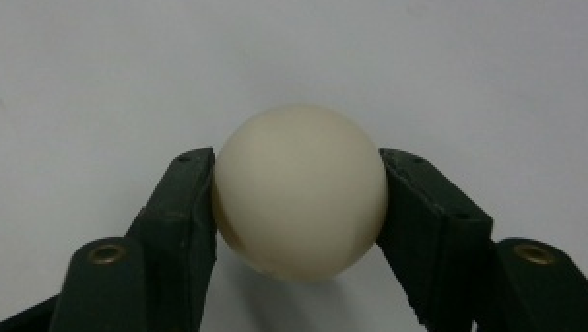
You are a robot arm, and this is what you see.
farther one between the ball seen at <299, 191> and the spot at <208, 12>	the spot at <208, 12>
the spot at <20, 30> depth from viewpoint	144 mm
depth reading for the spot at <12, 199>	120 mm
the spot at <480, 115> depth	161 mm
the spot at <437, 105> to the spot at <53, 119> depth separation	27 mm
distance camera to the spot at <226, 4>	164 mm
